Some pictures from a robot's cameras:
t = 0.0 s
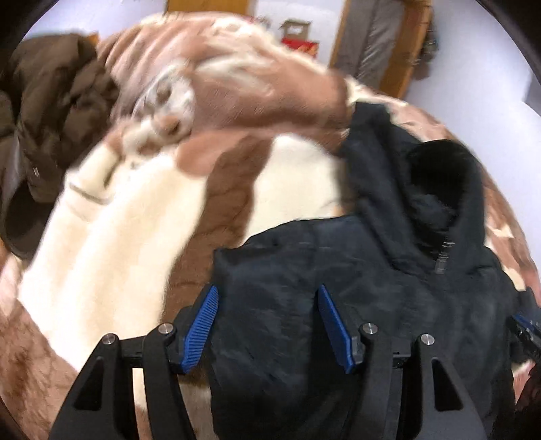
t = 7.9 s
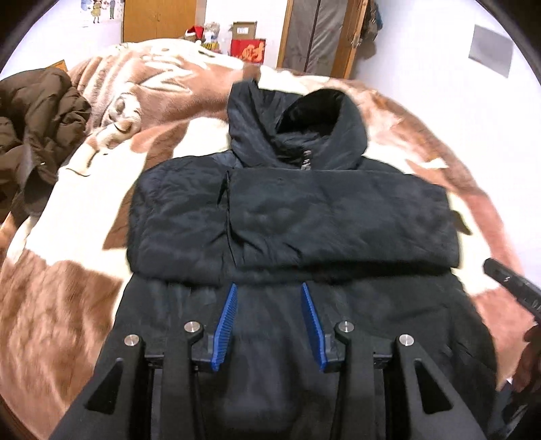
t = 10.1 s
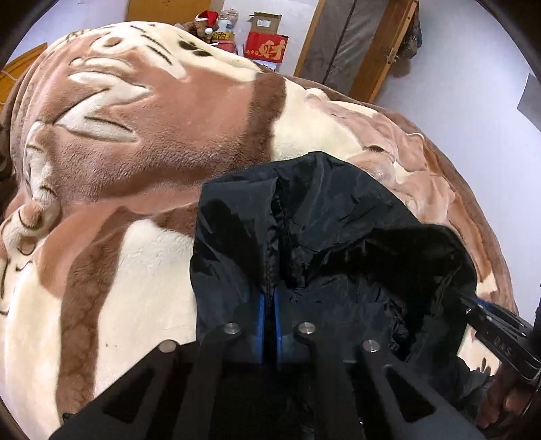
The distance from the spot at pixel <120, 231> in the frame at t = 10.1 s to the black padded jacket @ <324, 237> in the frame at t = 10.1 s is 21.3 cm.
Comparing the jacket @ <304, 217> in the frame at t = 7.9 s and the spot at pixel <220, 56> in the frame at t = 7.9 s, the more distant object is the spot at pixel <220, 56> in the frame at t = 7.9 s.
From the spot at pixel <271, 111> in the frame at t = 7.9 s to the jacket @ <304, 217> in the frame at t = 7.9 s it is 31.4 cm.
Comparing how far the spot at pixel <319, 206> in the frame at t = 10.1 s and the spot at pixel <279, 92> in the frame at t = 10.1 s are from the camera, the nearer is the spot at pixel <319, 206> in the frame at t = 10.1 s.
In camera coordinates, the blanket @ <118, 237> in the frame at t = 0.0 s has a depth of 17.7 cm.
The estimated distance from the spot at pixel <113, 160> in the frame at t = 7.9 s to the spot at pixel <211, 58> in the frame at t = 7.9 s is 45.4 cm.
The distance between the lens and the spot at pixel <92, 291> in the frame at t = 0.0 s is 13.9 cm.
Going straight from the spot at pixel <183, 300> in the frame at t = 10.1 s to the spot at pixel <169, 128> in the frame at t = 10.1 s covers 19.3 cm.
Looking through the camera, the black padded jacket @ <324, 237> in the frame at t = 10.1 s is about 20.3 cm away.
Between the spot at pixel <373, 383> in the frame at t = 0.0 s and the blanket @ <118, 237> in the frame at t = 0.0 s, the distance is 23.3 cm.
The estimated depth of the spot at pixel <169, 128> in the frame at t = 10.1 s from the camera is 20.6 cm.
